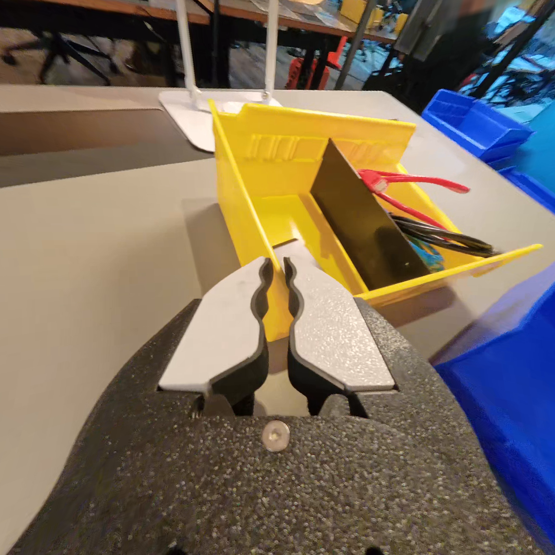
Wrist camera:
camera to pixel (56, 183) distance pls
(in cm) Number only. 24.3
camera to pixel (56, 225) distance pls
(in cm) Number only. 22.0
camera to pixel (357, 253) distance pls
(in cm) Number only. 27.3
